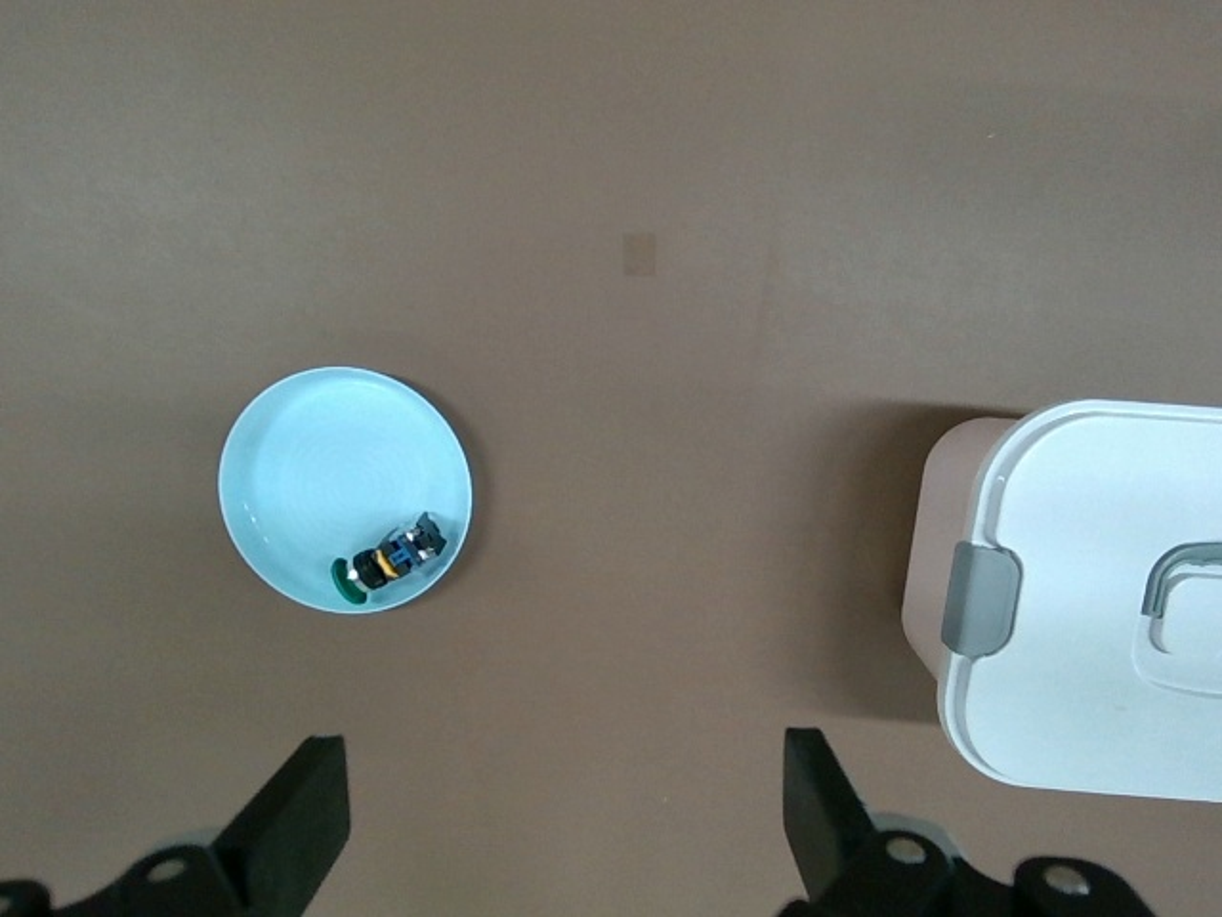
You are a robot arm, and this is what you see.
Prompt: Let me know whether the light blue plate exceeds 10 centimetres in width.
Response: Yep

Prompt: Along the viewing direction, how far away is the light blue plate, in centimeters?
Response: 55.2 centimetres

